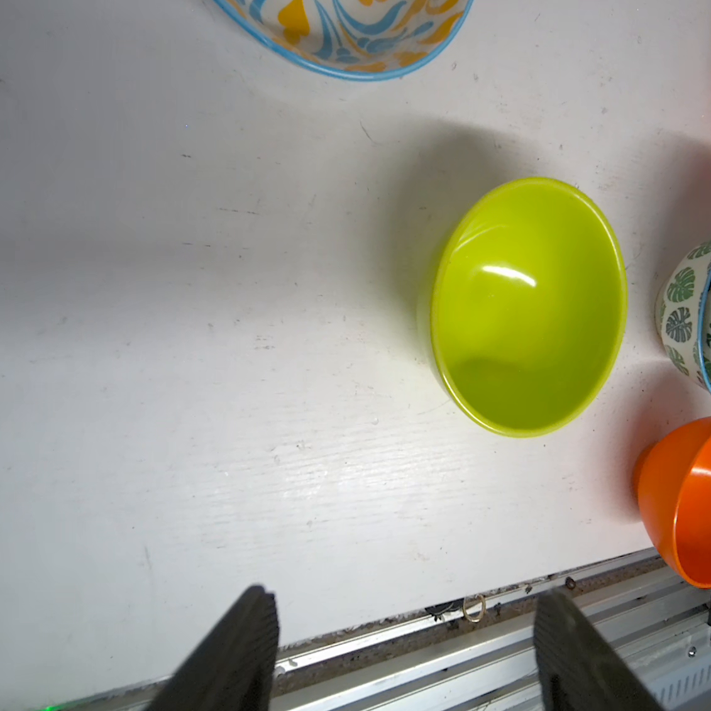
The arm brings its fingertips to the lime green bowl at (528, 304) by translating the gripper 0.067 m to the right, 0.010 m up and 0.167 m forward.
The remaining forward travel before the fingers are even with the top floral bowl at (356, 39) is 0.170 m.
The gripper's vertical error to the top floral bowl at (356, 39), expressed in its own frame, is 0.126 m up.
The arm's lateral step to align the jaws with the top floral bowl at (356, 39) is 0.024 m to the left.
